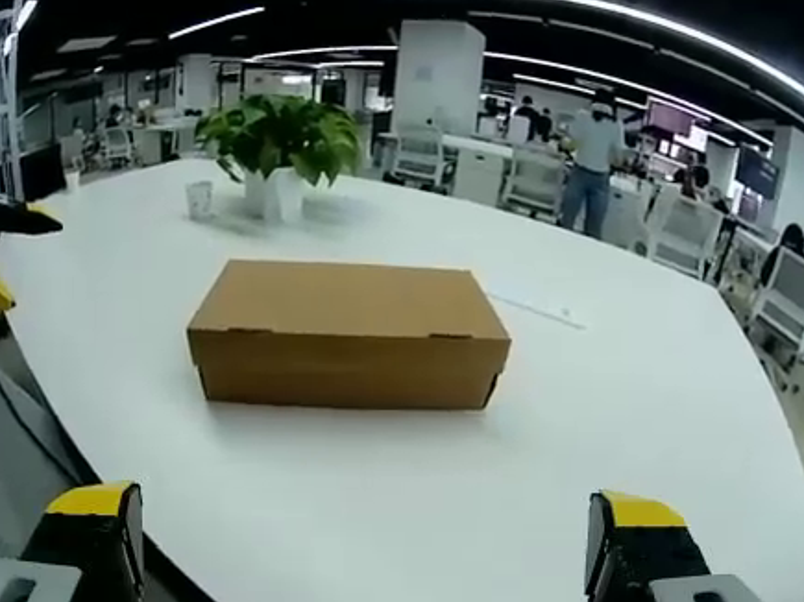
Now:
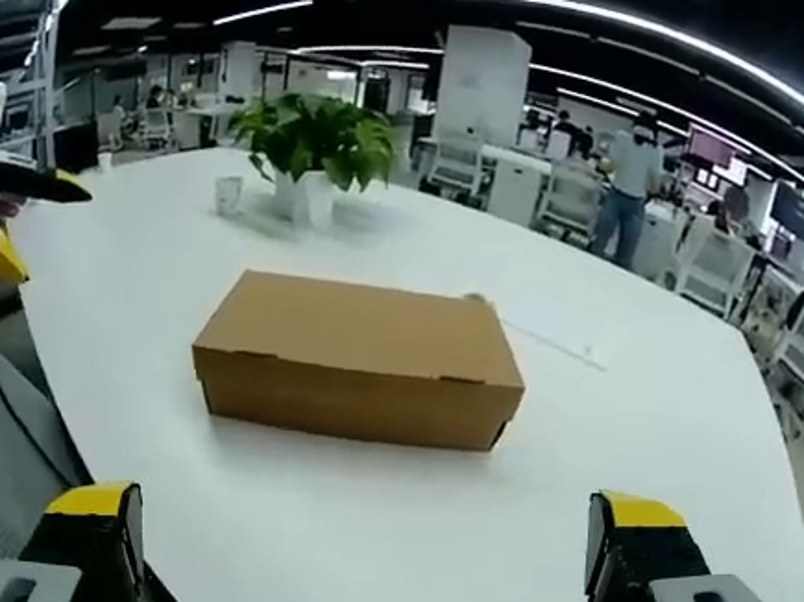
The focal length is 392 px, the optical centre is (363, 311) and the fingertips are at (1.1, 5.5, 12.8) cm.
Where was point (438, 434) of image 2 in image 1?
[431, 396]
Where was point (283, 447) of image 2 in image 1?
[280, 422]
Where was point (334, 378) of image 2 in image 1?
[326, 347]
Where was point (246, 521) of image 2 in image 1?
[252, 495]
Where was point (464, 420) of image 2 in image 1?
[456, 377]
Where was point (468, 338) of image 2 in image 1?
[451, 301]
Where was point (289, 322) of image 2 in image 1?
[278, 299]
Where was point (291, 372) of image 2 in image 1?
[284, 345]
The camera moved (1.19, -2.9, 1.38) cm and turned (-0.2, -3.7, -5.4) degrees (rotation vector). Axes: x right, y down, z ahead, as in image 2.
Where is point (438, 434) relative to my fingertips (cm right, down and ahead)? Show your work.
In image 1: (431, 396)
Lens distortion: too large to triangulate
Estimated depth ≈ 35.5 cm
Right of the camera ≈ 7.2 cm
Down from the camera ≈ 11.8 cm
From the fingertips = (right, down, depth) − fingertips = (7.2, 11.8, 35.5) − (1.1, 5.5, 12.8) = (6.1, 6.3, 22.7) cm
Is that point where the fingertips would close? no
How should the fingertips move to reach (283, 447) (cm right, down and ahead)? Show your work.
In image 1: (280, 422)
Lens distortion: too large to triangulate
Estimated depth ≈ 34.5 cm
Right of the camera ≈ -7.4 cm
Down from the camera ≈ 12.8 cm
From the fingertips = (right, down, depth) − fingertips = (-7.4, 12.8, 34.5) − (1.1, 5.5, 12.8) = (-8.5, 7.3, 21.7) cm
Is that point where the fingertips would close? no
